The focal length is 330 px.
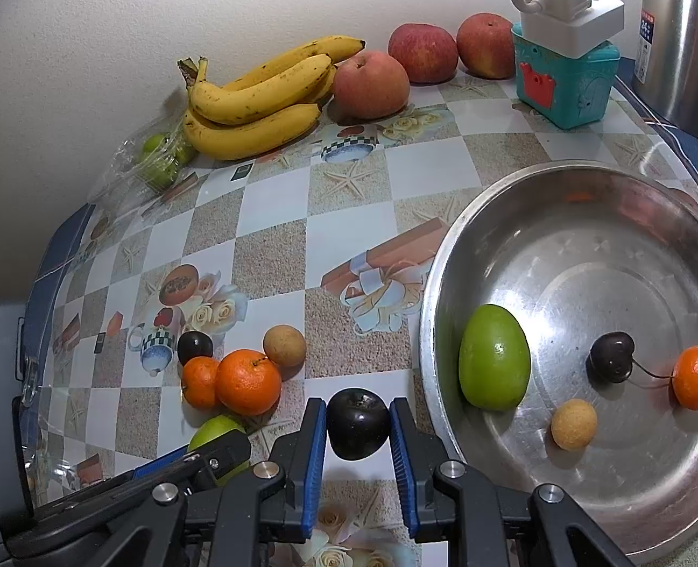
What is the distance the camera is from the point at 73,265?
39.6 cm

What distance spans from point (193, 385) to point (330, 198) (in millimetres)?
170

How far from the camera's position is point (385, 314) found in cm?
19.8

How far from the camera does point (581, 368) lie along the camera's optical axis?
0.479 feet

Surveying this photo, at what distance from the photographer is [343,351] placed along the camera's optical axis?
19.6 centimetres

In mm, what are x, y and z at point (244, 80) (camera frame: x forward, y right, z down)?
(306, -116, -230)

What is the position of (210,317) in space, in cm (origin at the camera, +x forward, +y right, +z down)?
(24.3, -10.9, 2.4)

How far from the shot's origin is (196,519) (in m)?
0.06

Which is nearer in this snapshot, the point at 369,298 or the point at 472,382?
the point at 472,382

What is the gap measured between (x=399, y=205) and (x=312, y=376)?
0.434 feet

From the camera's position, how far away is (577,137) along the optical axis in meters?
0.22

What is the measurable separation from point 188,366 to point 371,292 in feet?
0.42

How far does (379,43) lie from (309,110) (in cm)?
15.0

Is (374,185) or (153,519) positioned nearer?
(153,519)

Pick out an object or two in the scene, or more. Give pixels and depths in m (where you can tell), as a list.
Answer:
- white power strip (574, 28)
- dark plum (358, 423): 0.107 m
- steel bowl (598, 212): 0.173 m
- longan (573, 423): 0.118 m
- green mango (494, 365): 0.135 m
- steel kettle (689, 40)

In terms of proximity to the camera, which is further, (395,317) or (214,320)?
(214,320)

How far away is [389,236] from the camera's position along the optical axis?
0.728ft

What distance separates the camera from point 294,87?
0.28 meters
